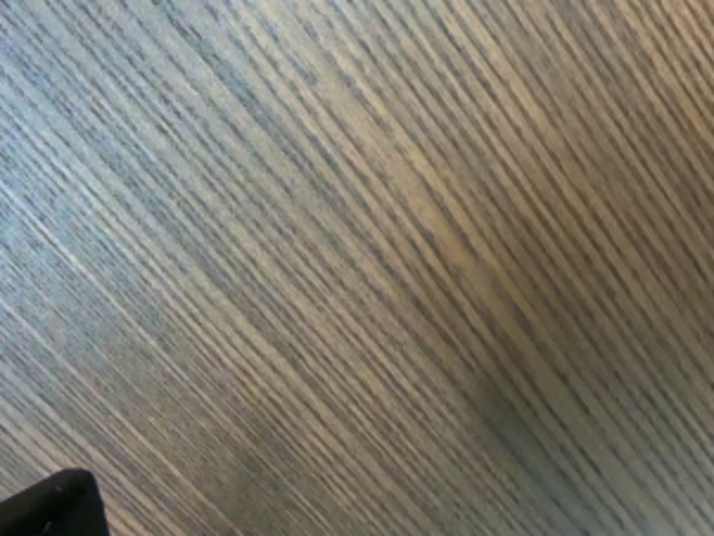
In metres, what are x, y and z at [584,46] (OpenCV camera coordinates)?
(0.042, -0.041, 0.136)

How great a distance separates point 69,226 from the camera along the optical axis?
156 millimetres

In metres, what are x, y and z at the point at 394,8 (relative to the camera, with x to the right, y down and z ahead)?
(0.007, -0.047, 0.139)

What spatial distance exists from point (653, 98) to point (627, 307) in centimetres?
4.1

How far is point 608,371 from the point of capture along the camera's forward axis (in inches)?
5.89

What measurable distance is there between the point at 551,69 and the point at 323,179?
1.86 inches

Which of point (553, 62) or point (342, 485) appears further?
point (342, 485)

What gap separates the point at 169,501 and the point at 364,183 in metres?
0.077

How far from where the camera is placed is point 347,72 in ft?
0.469

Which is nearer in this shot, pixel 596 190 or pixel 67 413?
pixel 596 190

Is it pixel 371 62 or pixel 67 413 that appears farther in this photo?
pixel 67 413

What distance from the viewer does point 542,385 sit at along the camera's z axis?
15.2cm

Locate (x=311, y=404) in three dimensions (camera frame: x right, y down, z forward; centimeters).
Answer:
(-0.8, 2.7, 15.9)

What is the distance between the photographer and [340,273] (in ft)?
0.498

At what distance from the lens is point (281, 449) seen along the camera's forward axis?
162 millimetres

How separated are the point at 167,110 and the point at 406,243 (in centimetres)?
5.0

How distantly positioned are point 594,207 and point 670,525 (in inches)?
2.77

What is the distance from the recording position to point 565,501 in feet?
0.515

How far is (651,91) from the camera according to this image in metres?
0.136

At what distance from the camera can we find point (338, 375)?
0.157m

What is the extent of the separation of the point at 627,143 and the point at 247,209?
0.240ft
